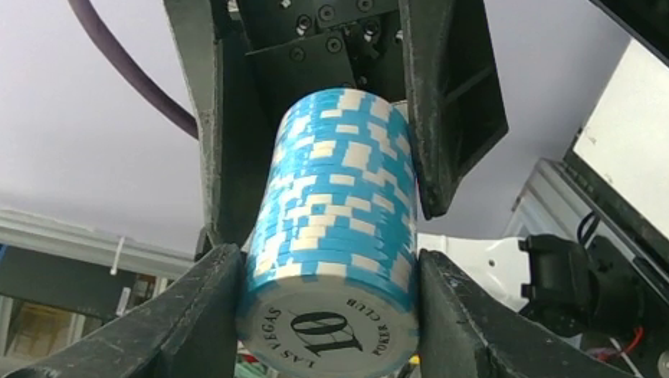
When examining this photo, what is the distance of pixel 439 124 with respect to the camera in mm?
172

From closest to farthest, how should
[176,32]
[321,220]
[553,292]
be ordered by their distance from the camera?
[321,220] → [176,32] → [553,292]

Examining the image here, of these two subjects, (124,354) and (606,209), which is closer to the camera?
(124,354)

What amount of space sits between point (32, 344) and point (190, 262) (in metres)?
2.69

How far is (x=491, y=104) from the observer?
0.746 feet

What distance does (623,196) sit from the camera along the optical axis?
721mm

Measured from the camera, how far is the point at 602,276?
646 mm

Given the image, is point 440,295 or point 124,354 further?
point 440,295

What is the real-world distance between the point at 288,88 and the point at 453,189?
9.4cm

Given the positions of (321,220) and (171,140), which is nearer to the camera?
(321,220)

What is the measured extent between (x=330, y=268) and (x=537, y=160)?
2.734 ft

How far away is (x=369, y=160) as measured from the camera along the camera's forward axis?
0.494 feet

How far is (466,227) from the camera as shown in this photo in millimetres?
947

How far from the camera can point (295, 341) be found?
0.14 meters

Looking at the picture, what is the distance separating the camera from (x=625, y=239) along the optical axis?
2.297 feet

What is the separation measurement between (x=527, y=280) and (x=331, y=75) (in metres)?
0.42

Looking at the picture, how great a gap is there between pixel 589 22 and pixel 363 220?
30.56 inches

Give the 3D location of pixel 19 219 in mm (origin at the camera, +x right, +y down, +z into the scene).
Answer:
(-433, 41, 860)

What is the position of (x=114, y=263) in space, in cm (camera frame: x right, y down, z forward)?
(-30.5, 10.4, 87.1)

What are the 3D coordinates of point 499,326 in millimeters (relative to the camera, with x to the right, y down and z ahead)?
(24, 20, 92)

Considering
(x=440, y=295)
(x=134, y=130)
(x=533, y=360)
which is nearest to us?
(x=533, y=360)

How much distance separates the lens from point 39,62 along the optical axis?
2.490 feet

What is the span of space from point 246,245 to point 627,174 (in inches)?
25.33
